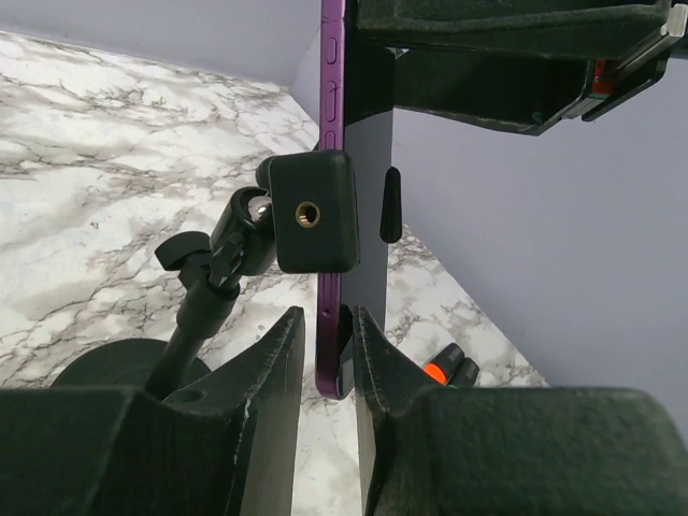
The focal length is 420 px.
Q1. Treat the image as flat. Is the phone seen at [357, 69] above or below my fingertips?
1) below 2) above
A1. 2

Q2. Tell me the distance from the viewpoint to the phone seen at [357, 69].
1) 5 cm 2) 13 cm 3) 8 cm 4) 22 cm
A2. 2

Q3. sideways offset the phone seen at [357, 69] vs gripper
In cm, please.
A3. Right by 1 cm.

